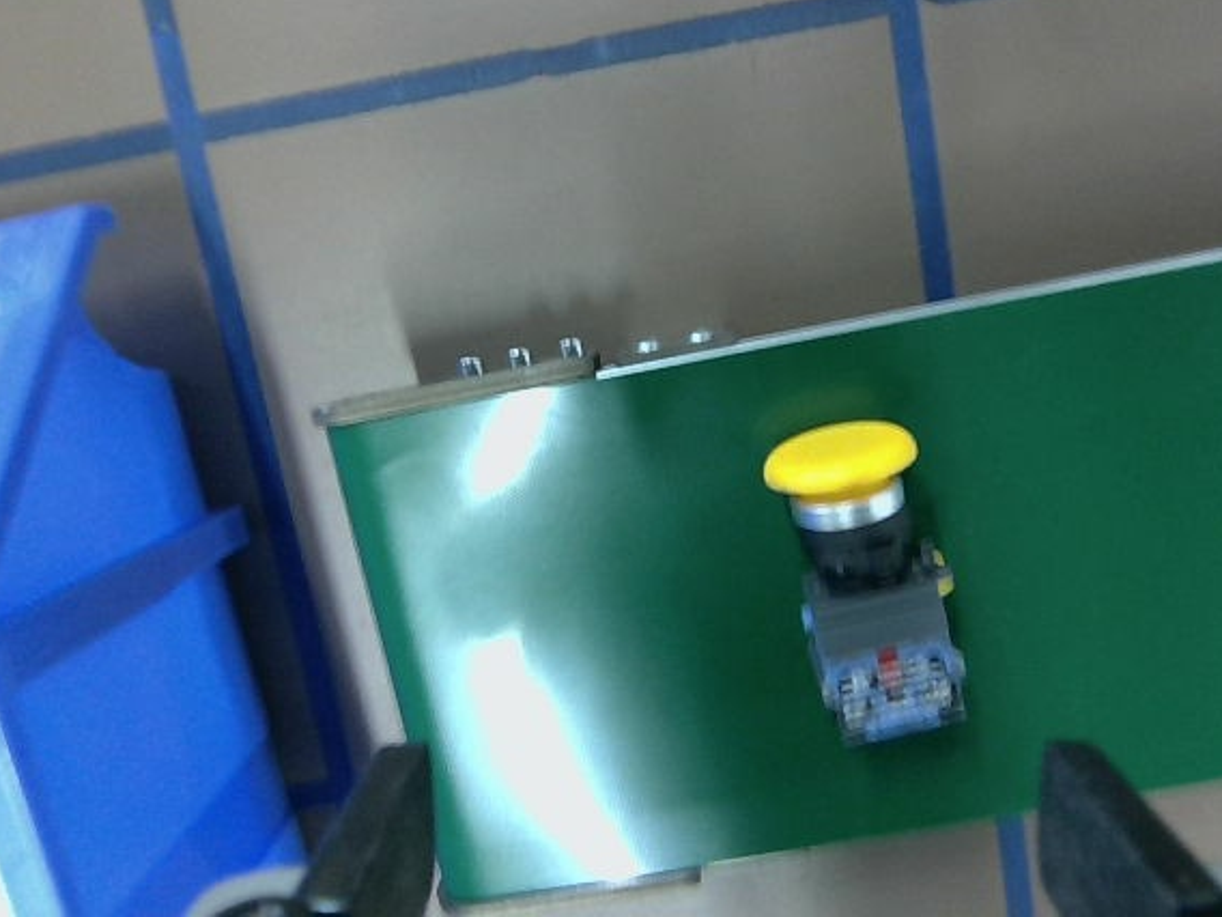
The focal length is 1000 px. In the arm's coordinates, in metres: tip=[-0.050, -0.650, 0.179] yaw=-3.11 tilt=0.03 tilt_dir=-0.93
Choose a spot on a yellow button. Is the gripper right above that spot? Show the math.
Yellow button: at (846, 459)
Where the gripper would land: (723, 569)
Error right in the picture: about 0.033 m
Error up in the picture: about 0.033 m
Picture right, in the arm's axes = (cos(yaw), sin(yaw)) = (cos(-3.11), sin(-3.11)) = (-1.000, -0.032)
Picture up, in the arm's axes = (-sin(yaw), cos(yaw)) = (0.032, -1.000)
Move = error right * picture right + error up * picture up = 0.033 * (-1.000, -0.032) + 0.033 * (0.032, -1.000) = (-0.032, -0.034) m
Target = tip + move = (-0.050, -0.650) + (-0.032, -0.034) = (-0.082, -0.684) m
Length of the move = sqrt((-0.032)^2 + (-0.034)^2) = 0.047 m
Lined up (within 0.02 m)? 0.047 >= 0.02, so no
